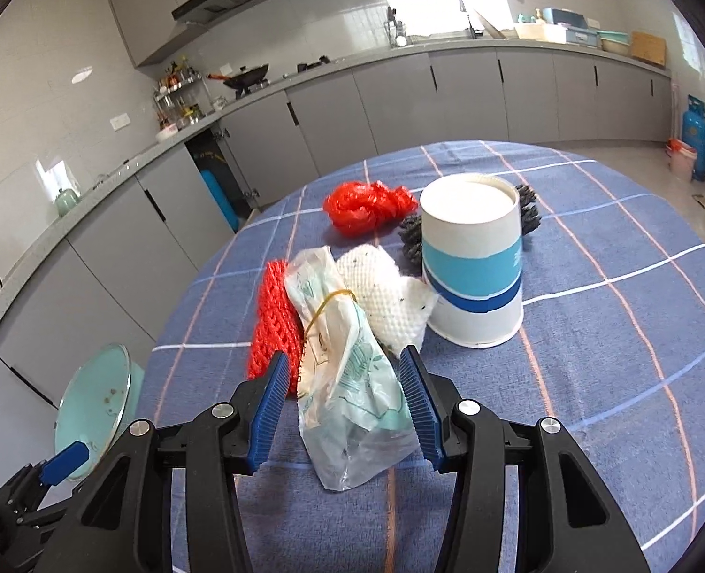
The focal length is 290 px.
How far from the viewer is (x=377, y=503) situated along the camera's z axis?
0.383 ft

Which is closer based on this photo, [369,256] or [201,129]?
[369,256]

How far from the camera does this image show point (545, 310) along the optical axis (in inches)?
6.53

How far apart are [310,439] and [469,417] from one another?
0.277 feet

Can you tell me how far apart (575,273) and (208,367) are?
301mm

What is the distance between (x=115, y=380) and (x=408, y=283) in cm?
48.0

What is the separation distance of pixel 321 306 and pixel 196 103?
242.5 cm

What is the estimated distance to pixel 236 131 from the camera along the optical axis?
145.0 centimetres

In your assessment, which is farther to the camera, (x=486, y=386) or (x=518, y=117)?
(x=518, y=117)

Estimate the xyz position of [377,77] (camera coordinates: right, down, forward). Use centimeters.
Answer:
(14.8, -112.3, 126.8)

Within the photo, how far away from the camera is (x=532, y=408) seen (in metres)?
0.127

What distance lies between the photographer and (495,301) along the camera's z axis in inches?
5.65

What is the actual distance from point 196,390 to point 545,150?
0.488m

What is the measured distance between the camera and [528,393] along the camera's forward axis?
134 millimetres

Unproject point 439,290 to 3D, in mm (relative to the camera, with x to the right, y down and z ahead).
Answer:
(48, 2, 156)

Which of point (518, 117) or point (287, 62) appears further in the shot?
point (287, 62)

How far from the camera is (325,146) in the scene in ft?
5.141

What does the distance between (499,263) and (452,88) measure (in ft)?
5.484

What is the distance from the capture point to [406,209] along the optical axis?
0.275 metres

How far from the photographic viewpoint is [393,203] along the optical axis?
26.6 centimetres

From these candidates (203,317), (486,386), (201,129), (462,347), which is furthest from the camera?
(201,129)

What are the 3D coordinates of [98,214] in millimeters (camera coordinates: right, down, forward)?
(-791, -224, 624)

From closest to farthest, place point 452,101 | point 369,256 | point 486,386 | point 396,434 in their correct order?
1. point 396,434
2. point 486,386
3. point 369,256
4. point 452,101
